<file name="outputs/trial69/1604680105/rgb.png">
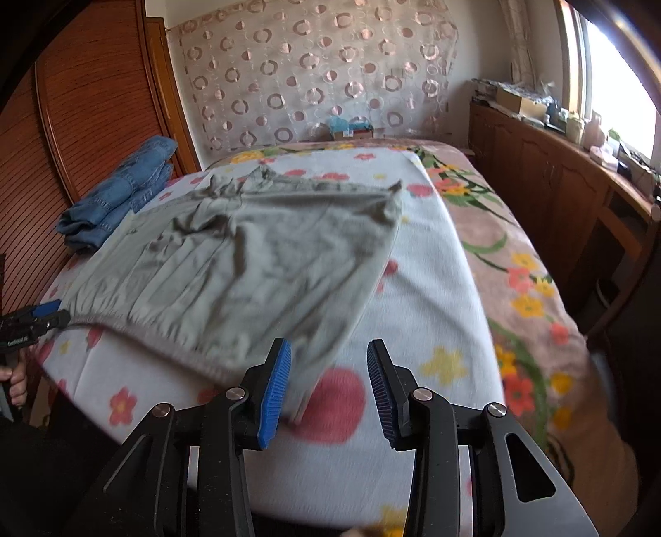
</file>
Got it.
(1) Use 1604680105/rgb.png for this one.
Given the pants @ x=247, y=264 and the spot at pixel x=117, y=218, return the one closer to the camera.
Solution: The pants @ x=247, y=264
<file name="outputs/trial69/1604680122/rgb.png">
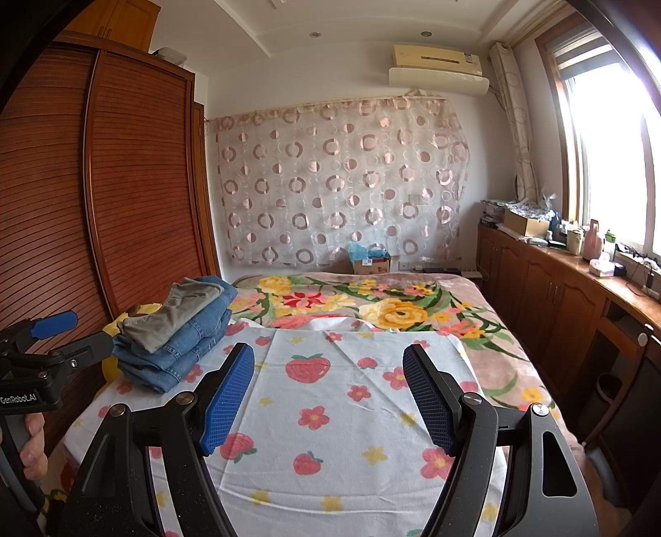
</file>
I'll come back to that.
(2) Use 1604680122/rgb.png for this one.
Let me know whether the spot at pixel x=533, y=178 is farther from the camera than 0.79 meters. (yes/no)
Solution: Yes
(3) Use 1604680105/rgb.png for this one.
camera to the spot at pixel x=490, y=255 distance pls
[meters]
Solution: About 0.589 meters
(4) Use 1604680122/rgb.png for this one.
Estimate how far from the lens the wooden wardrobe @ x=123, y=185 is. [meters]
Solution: About 0.797 meters
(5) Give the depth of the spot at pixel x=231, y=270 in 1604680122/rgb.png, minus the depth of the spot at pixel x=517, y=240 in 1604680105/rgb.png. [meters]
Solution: 1.860 meters
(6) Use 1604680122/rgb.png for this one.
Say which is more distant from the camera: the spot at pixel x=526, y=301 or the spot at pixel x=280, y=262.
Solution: The spot at pixel x=280, y=262
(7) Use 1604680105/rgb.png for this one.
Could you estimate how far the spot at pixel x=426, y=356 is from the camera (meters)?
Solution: About 0.187 meters
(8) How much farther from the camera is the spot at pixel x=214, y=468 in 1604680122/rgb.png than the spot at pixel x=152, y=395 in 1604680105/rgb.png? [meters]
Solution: 0.073 meters
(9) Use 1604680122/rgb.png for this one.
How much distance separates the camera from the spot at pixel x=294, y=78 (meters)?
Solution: About 1.751 meters
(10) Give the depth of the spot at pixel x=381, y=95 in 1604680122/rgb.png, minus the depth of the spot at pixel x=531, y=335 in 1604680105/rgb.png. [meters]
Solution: 1.298 meters
